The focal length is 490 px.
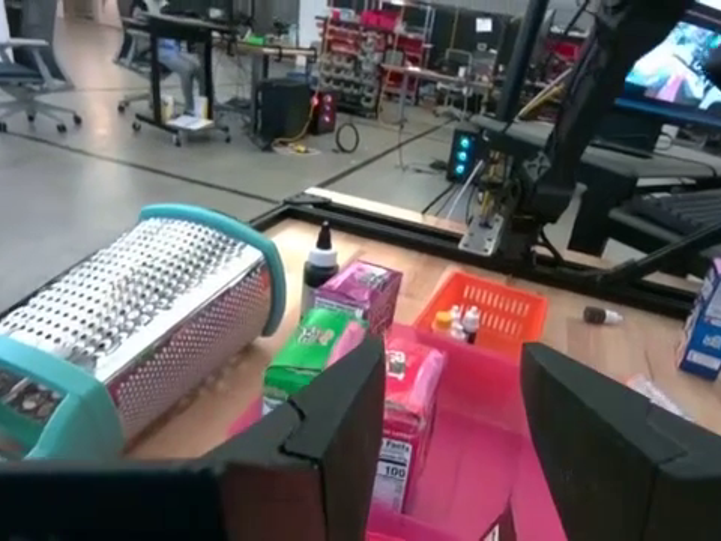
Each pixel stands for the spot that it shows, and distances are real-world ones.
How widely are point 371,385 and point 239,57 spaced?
18.333 feet

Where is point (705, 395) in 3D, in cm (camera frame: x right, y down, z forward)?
(37.2, 13.6, 48.5)

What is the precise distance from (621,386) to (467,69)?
17.618 feet

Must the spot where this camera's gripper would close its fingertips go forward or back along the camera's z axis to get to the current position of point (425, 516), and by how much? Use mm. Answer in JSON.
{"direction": "forward", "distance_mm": 220}

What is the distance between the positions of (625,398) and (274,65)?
558.8cm

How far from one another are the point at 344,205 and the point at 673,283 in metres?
0.55

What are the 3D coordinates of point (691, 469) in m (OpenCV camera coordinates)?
(0.038, 0.023, 0.052)

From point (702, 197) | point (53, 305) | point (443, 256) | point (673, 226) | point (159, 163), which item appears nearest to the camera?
point (53, 305)

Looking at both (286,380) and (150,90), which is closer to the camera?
(286,380)

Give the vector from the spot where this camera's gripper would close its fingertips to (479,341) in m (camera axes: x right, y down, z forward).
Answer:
(0.113, 0.060, 0.427)

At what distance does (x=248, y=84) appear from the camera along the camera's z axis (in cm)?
520.7

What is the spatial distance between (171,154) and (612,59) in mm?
4062

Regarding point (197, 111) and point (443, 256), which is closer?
point (443, 256)

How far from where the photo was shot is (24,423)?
1.164 feet

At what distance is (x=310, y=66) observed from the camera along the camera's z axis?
17.123 ft

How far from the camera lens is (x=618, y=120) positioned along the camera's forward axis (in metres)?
1.07

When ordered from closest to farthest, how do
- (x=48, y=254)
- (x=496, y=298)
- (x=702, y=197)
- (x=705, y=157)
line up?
1. (x=496, y=298)
2. (x=702, y=197)
3. (x=705, y=157)
4. (x=48, y=254)

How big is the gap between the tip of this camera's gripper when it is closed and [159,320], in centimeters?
29.0

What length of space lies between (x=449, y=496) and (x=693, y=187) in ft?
3.24

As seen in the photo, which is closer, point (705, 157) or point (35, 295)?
point (35, 295)

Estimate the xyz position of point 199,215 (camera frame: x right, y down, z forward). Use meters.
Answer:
(-0.138, -0.047, 0.436)

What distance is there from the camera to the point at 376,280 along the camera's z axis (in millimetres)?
358

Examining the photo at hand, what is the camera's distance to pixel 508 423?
41.2 centimetres

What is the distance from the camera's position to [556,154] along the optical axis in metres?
0.60

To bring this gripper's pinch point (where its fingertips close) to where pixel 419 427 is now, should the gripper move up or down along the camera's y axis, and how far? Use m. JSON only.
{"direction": "down", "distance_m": 0.058}

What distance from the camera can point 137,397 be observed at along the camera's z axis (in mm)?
332

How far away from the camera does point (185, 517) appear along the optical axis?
38 millimetres
